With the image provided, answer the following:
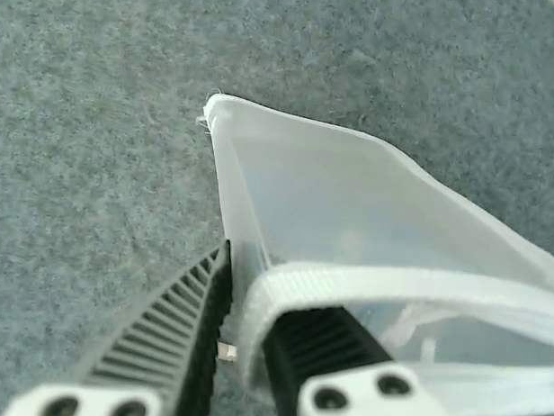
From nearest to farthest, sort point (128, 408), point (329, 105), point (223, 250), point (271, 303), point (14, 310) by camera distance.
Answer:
point (128, 408)
point (271, 303)
point (223, 250)
point (14, 310)
point (329, 105)

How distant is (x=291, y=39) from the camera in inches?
11.65

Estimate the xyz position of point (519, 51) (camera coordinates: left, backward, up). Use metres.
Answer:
(-0.209, -0.352, 0.134)

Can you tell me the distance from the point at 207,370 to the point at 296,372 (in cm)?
2.6

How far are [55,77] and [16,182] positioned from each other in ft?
0.228

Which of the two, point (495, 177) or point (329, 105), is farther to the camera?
point (495, 177)

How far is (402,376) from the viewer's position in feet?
0.247

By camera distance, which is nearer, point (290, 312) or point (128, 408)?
point (128, 408)

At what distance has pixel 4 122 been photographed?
24.9cm

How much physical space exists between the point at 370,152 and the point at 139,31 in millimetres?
180

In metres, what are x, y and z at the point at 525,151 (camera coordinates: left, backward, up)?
(-0.217, -0.357, 0.049)

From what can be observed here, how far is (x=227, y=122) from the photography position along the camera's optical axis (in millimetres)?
273

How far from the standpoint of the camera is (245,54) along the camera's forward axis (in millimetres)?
287

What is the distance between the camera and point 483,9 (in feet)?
1.115

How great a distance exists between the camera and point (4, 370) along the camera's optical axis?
0.831ft

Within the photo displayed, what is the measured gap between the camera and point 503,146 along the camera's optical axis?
0.350m

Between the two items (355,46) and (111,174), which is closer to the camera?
(111,174)

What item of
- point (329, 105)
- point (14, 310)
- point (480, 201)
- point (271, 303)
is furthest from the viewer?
point (480, 201)

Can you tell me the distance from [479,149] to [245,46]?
211mm

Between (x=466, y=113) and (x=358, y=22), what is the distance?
11.8cm

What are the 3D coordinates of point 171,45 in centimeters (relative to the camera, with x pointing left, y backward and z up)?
(7.1, -27.4, 10.9)

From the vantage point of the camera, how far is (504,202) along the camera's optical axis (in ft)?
1.158

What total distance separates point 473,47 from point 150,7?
256 millimetres
